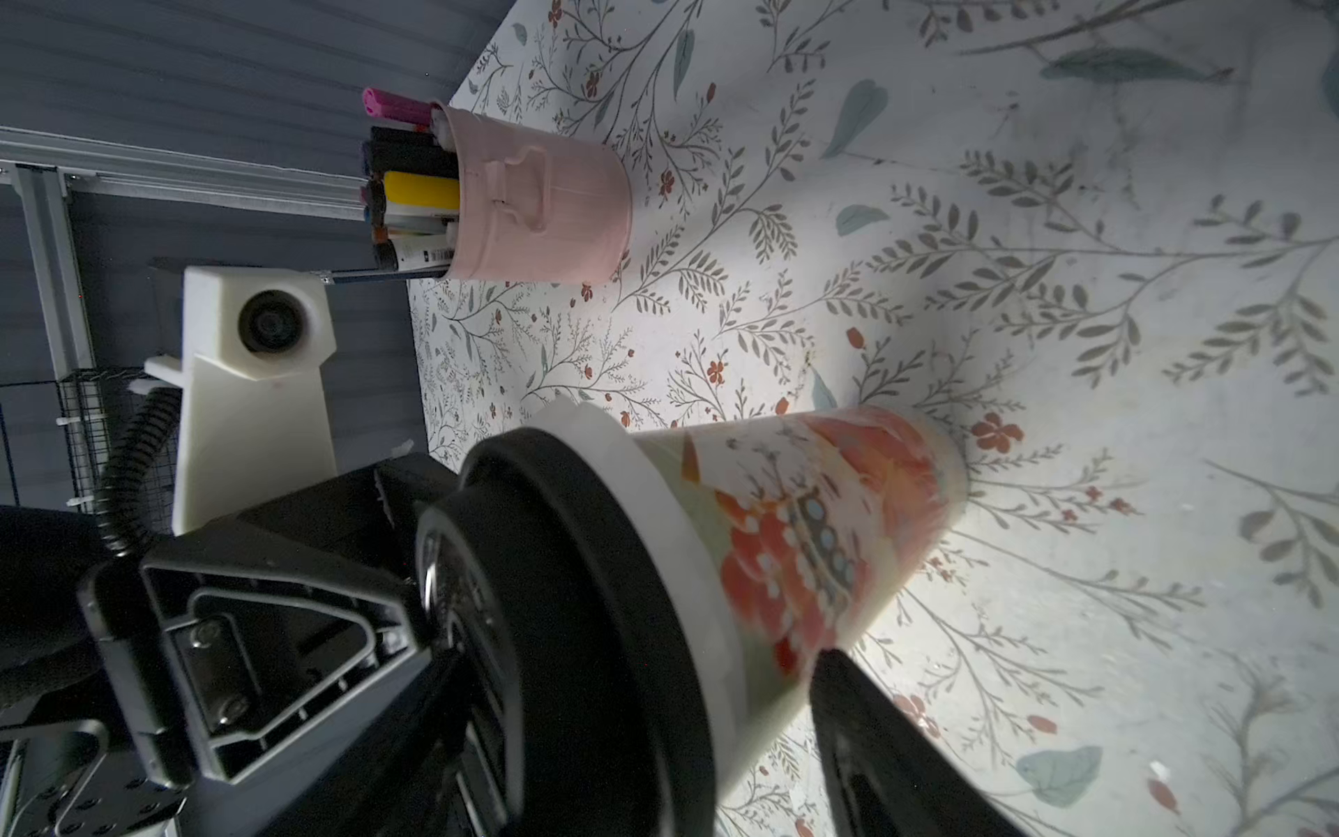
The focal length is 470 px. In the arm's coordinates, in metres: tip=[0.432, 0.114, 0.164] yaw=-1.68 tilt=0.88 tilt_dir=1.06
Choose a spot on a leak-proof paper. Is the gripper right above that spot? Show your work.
Leak-proof paper: pixel (651, 492)
Going straight down, the gripper lands at: (931, 500)
Offset right in the picture ≈ 0.004 m
Offset up in the picture ≈ 0.039 m
Picture right, in the arm's axes = (cos(yaw), sin(yaw)) = (cos(-1.68), sin(-1.68)) = (-0.109, -0.994)
Picture up, in the arm's axes = (-sin(yaw), cos(yaw)) = (0.994, -0.109)
Move = offset right × picture right + offset up × picture up = 0.004 × (-0.109, -0.994) + 0.039 × (0.994, -0.109) = (0.038, -0.008) m
New position = tip + move = (0.432, 0.114) + (0.038, -0.008) = (0.470, 0.106) m
Distance to move = √(0.038² + (-0.008)²) = 0.039 m
Lined up (within 0.02 m)? 0.039 ≥ 0.02, so no
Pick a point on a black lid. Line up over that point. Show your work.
Black lid: pixel (580, 617)
Going straight down, the gripper lands at: (931, 500)
Offset right in the picture ≈ 0.006 m, ignoring height (the point only appears left of the landing spot because of the viewpoint)
Offset up in the picture ≈ 0.024 m, ignoring height (the point only appears below the landing spot because of the viewpoint)
Picture right, in the arm's axes = (cos(yaw), sin(yaw)) = (cos(-1.68), sin(-1.68)) = (-0.109, -0.994)
Picture up, in the arm's axes = (-sin(yaw), cos(yaw)) = (0.994, -0.109)
Move = offset right × picture right + offset up × picture up = 0.006 × (-0.109, -0.994) + 0.024 × (0.994, -0.109) = (0.023, -0.009) m
New position = tip + move = (0.432, 0.114) + (0.023, -0.009) = (0.455, 0.105) m
Distance to move = √(0.023² + (-0.009)²) = 0.025 m
Lined up to begin with (within 0.02 m)? 0.025 ≥ 0.02, so no
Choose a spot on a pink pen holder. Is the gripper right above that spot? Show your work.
Pink pen holder: pixel (538, 210)
Going straight down, the gripper lands at: (931, 500)
Offset right in the picture ≈ -0.197 m
Offset up in the picture ≈ 0.131 m
Picture right, in the arm's axes = (cos(yaw), sin(yaw)) = (cos(-1.68), sin(-1.68)) = (-0.109, -0.994)
Picture up, in the arm's axes = (-sin(yaw), cos(yaw)) = (0.994, -0.109)
Move = offset right × picture right + offset up × picture up = -0.197 × (-0.109, -0.994) + 0.131 × (0.994, -0.109) = (0.152, 0.182) m
New position = tip + move = (0.432, 0.114) + (0.152, 0.182) = (0.584, 0.296) m
Distance to move = √(0.152² + 0.182²) = 0.237 m
Lined up (within 0.02 m)? 0.237 ≥ 0.02, so no
